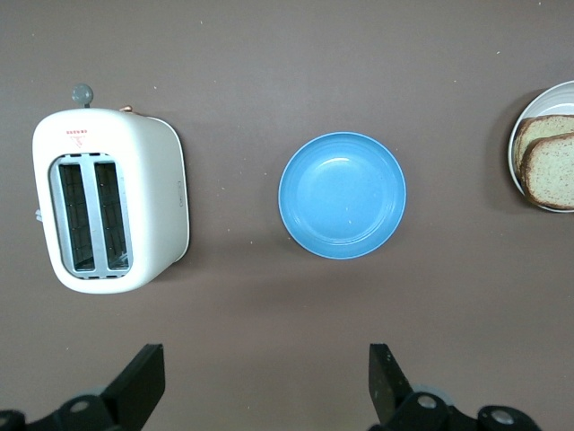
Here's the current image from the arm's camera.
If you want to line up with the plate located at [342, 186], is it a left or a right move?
right
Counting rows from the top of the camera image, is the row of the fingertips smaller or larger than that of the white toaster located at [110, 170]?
larger
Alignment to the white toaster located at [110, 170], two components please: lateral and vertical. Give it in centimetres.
left: 20.7 centimeters, up: 9.9 centimeters
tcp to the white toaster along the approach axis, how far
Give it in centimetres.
26.3 centimeters
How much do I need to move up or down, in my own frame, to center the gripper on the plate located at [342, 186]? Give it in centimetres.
up: 8.0 centimeters
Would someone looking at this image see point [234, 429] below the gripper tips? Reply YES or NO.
YES
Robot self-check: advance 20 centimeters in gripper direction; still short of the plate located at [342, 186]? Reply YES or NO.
YES
